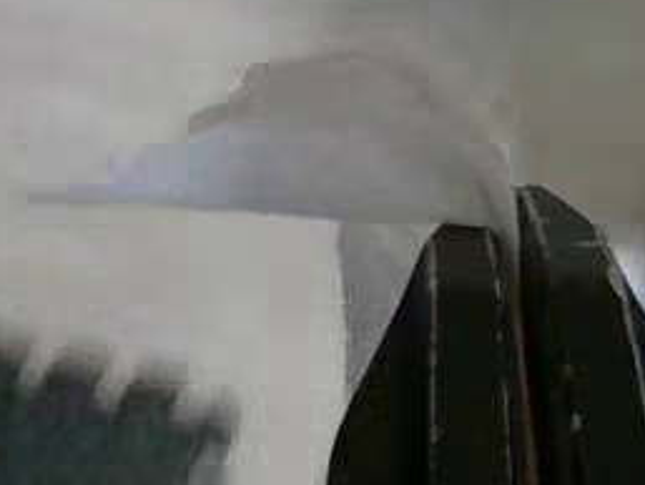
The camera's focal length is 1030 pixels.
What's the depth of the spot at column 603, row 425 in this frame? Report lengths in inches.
2.8 inches
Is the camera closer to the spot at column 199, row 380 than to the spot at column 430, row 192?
no
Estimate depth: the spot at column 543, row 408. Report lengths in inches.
2.9 inches
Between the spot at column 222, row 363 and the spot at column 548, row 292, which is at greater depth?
the spot at column 222, row 363
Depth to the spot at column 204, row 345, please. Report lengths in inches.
26.4 inches
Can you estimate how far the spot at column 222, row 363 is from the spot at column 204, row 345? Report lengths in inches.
0.6 inches
